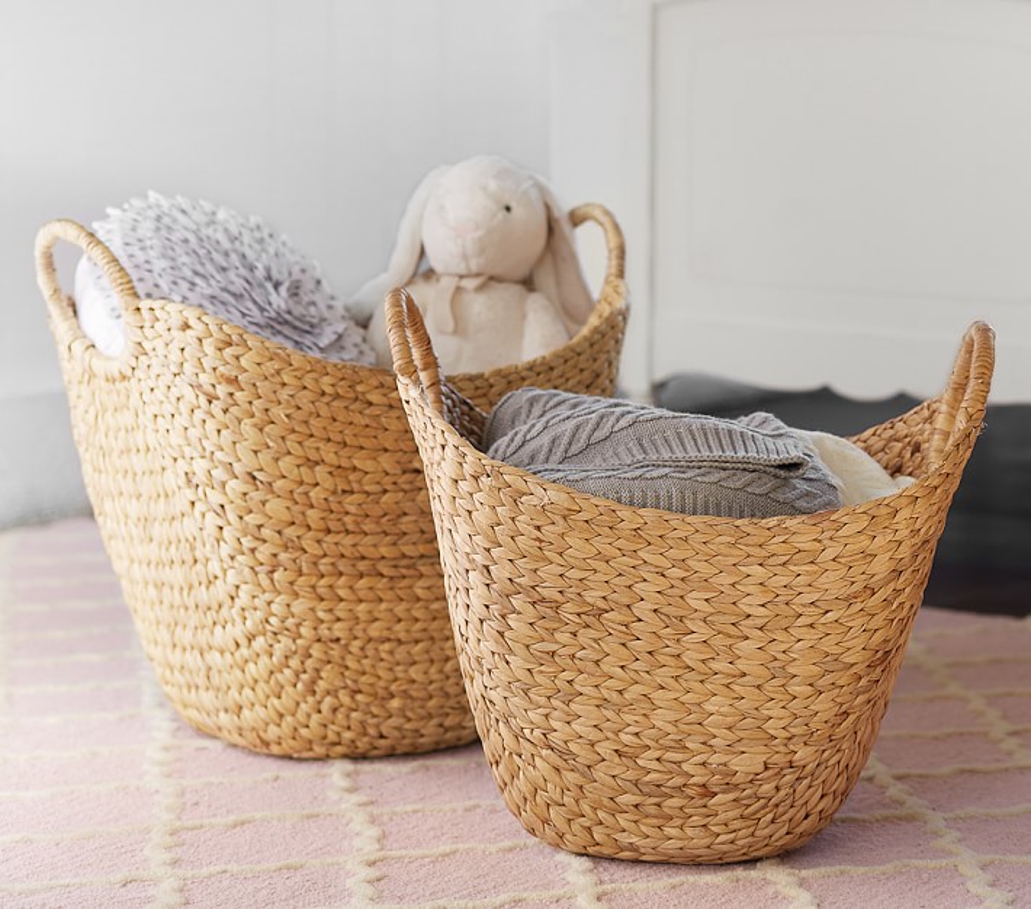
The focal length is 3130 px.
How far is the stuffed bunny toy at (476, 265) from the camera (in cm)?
264.5
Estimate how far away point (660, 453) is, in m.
2.206
